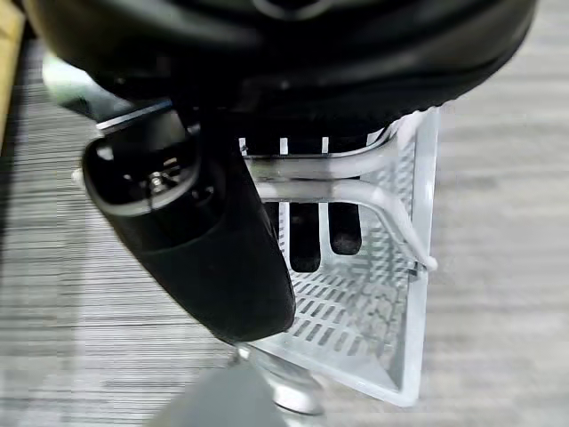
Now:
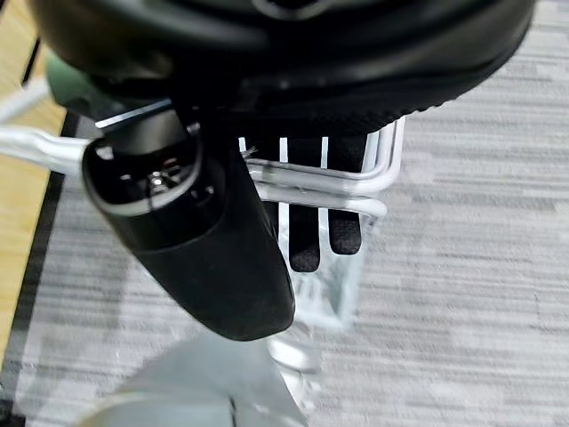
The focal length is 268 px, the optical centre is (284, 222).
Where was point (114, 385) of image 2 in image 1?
[77, 411]
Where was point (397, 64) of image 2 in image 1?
on the gripper
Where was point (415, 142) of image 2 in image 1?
hidden
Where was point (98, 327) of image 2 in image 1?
[56, 356]
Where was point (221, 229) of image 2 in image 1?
on the gripper
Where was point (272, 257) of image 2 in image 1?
on the gripper
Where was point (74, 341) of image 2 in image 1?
[35, 371]
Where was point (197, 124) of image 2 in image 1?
on the gripper
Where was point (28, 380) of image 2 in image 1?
out of view
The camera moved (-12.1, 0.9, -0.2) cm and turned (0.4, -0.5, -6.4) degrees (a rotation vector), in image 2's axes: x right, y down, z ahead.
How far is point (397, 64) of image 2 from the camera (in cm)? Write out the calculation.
In image 1: it moves with the camera, so can't triangulate
Depth by eye ≈ 4.7 cm
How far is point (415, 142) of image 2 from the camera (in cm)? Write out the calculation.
In image 1: hidden, so can't triangulate
Depth by eye ≈ 67.7 cm
